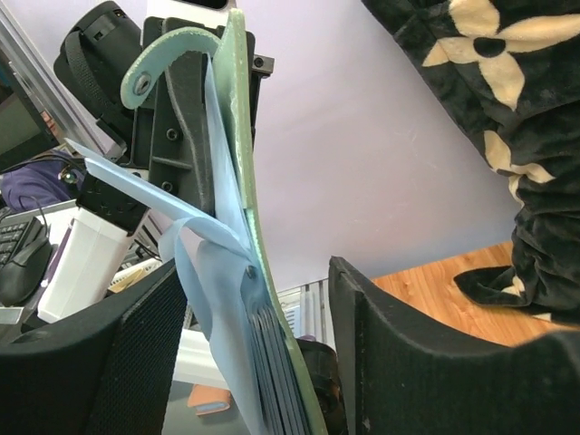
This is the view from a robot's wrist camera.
- Ranking point (440,349) and point (304,331) by distance from the camera, which comes out farther?
= point (304,331)
- Based on this photo, what's the distance between point (147,129) and point (240,419), in cm?
= 55.1
- how far away is point (147,129) from the camera in this shot
I need it in cm.
= 22.7
- Identify the one closer to the camera: point (365,413) or point (434,262).
= point (365,413)
- Depth reading at point (427,318), in cm?
= 8.7
